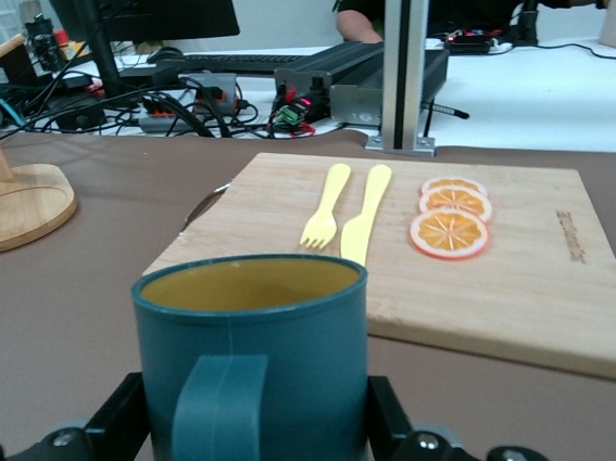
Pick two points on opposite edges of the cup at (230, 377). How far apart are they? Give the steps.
Real size ≈ 7.0 cm
Edge pixels: (143, 379), (367, 376)
Size in the image = sqrt((367 - 143)^2 + (379 - 376)^2) = 224 px
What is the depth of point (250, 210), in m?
0.389
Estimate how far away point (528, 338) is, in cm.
23.9
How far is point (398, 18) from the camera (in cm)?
41.6
